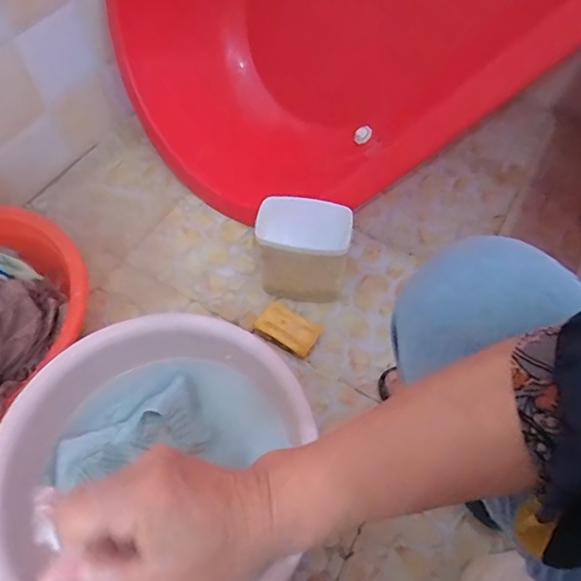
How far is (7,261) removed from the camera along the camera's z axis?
774 mm

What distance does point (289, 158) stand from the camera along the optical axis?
3.556 ft

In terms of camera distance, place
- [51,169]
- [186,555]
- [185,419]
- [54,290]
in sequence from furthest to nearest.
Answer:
1. [51,169]
2. [54,290]
3. [185,419]
4. [186,555]

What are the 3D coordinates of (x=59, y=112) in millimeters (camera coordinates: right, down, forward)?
(-467, -359, 966)

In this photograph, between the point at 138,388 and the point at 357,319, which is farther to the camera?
the point at 357,319

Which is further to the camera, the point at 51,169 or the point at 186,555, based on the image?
the point at 51,169

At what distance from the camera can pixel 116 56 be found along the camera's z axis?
0.920 meters

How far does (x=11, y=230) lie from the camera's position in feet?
2.558

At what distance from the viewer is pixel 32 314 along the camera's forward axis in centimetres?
66.8

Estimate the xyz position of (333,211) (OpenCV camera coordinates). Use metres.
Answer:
(0.068, -0.125, 0.754)

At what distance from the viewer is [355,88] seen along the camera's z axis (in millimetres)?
950

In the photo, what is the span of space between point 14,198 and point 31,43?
28.4 centimetres

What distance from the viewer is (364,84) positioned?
94.2 cm

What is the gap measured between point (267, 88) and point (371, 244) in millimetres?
414

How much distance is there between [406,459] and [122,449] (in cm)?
48.2

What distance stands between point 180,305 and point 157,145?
1.171ft

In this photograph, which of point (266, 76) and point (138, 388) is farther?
point (266, 76)

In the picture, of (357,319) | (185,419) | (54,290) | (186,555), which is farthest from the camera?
(357,319)

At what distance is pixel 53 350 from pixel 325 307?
1.425ft

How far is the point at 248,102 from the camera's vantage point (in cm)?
104.2

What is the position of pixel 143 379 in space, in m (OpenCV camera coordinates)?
(-0.217, 0.131, 0.708)

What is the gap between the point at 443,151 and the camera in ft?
3.183

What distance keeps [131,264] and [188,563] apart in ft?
2.337
